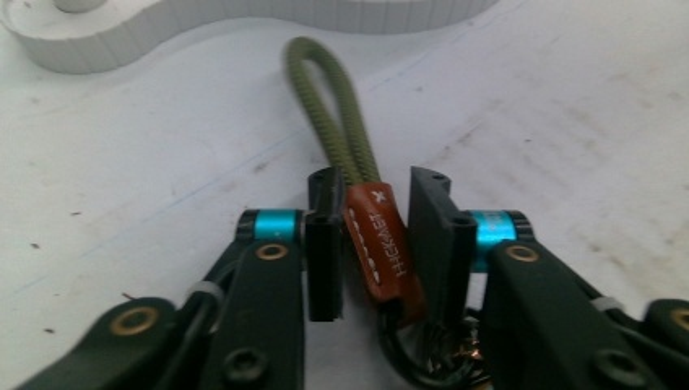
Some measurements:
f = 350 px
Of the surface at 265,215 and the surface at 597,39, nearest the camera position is the surface at 265,215.
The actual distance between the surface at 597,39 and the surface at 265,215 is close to 174mm.
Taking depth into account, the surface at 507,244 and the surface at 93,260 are 116mm apart.
